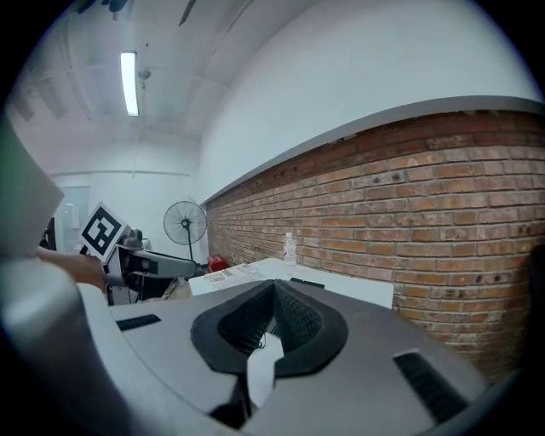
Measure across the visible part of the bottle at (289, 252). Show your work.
Actual size ≈ 21.2 cm
Edge pixels: (289, 232), (289, 272)
Size in pixels = 272 − 232 = 40 px
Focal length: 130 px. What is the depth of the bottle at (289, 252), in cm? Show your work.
Depth = focal length × actual size / size in pixels = 130 × 21.2 / 40 = 68.9 cm
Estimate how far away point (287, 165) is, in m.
0.859
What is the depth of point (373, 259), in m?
0.476
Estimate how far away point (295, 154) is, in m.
0.722
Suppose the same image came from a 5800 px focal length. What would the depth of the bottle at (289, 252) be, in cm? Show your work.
Depth = focal length × actual size / size in pixels = 5800 × 21.2 / 40 = 3074.0 cm
